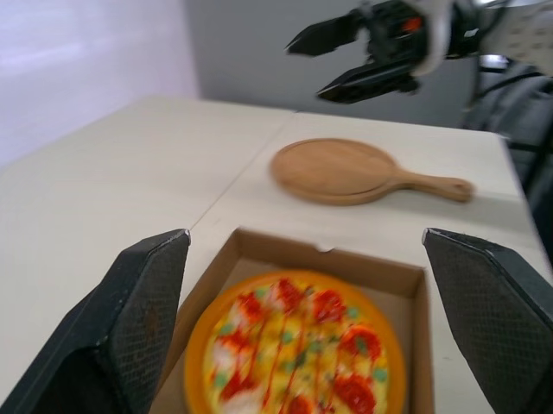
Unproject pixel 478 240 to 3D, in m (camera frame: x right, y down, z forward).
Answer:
(0.049, 0.008, 0.081)

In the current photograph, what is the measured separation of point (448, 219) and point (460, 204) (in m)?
0.045

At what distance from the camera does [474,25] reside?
0.292 metres

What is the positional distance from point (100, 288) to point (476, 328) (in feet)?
0.266

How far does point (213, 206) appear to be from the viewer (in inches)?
18.07

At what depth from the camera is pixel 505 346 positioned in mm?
66

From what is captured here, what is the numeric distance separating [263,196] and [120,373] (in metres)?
0.421

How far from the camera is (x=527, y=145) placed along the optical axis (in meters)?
0.796

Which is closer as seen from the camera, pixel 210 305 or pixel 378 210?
pixel 210 305

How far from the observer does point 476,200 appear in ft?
1.506

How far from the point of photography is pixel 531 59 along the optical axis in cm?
29.8

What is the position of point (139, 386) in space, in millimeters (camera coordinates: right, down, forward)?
(-27, 35, 65)

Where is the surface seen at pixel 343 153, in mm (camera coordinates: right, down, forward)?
(110, -89, 573)

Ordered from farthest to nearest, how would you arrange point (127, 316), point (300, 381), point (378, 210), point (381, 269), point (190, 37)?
point (190, 37) → point (378, 210) → point (381, 269) → point (300, 381) → point (127, 316)

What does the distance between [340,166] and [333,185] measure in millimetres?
63

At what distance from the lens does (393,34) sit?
27.5cm

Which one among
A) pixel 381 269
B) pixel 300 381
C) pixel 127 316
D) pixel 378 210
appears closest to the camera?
pixel 127 316

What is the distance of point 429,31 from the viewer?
26.1 cm

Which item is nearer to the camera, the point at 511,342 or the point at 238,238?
the point at 511,342

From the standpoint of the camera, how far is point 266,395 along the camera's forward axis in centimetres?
23.3

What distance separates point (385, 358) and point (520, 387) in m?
0.213

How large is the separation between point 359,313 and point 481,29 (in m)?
0.272

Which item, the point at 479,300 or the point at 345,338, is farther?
the point at 345,338
